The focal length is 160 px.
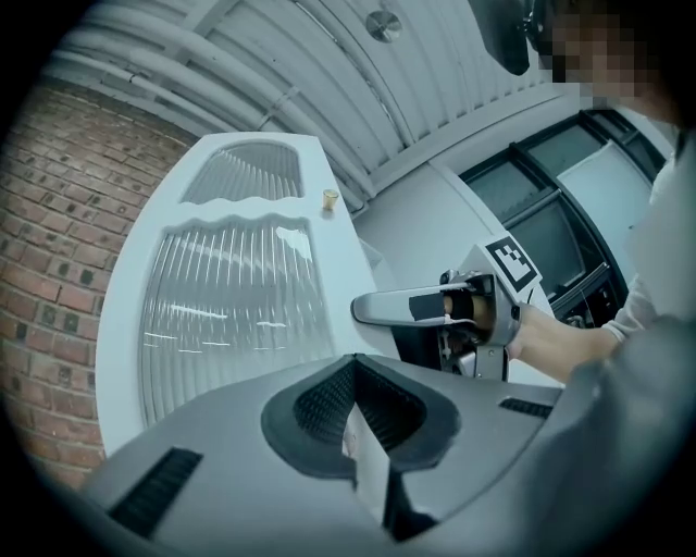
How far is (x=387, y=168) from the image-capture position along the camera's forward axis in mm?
1406

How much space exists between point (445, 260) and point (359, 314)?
1.16 meters

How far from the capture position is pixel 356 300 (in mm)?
140

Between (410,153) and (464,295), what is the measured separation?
173.0 cm

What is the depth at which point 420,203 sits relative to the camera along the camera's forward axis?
1.27 metres

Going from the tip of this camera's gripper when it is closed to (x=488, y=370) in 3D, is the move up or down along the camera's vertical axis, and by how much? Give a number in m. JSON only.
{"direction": "down", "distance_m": 0.032}

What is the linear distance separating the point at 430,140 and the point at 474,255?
69.70 inches

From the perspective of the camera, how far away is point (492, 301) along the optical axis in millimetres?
121

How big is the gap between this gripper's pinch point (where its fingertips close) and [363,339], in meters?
0.03

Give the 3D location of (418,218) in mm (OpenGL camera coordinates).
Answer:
(564, 480, -1262)

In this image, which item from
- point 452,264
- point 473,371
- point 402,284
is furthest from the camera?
point 402,284

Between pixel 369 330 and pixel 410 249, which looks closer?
pixel 369 330

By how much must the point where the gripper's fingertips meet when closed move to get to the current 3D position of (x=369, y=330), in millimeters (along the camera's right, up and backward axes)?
(9, 6, -28)

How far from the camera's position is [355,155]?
1.31 metres

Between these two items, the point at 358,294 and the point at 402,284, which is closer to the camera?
the point at 358,294

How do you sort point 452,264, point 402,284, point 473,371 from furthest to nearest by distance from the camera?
point 402,284
point 452,264
point 473,371

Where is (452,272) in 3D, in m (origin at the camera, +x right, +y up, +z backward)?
(0.118, 0.004, -0.171)

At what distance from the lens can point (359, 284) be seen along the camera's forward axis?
15.2 centimetres

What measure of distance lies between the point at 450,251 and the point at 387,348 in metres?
1.17

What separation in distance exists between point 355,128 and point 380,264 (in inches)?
45.92

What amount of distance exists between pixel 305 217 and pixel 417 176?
160.6 centimetres

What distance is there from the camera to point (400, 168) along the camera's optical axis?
1.33 m

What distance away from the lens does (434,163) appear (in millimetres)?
1244

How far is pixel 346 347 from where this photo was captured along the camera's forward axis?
0.13 meters

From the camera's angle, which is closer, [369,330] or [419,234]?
[369,330]

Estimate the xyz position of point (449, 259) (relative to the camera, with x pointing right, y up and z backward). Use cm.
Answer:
(70.3, 11.6, -105.2)

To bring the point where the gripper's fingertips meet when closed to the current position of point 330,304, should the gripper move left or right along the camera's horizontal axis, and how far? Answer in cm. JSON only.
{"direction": "left", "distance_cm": 2.6}
